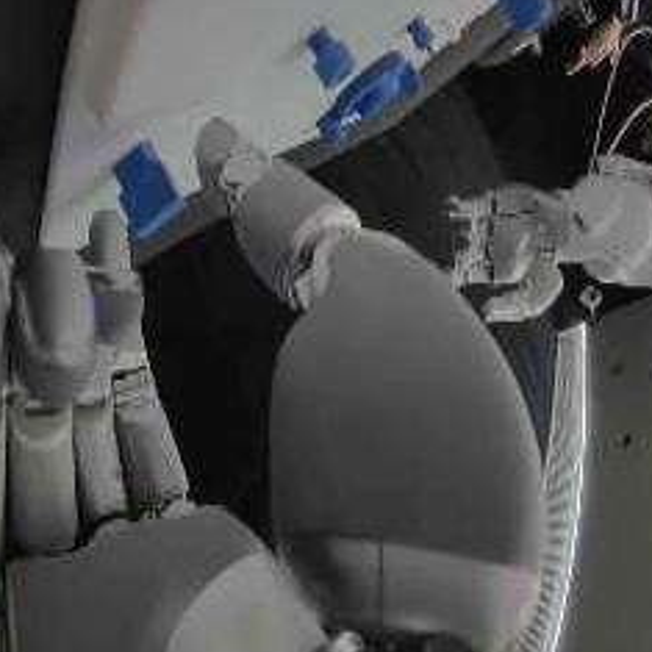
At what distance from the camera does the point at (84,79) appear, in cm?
6.8 centimeters

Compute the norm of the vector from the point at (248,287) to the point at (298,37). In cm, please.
68.7 centimeters

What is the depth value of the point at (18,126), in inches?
2.9 inches

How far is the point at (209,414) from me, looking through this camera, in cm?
66.3 centimeters

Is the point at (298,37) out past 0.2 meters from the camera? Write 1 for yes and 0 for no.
0

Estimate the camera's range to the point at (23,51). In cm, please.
5.6 centimeters

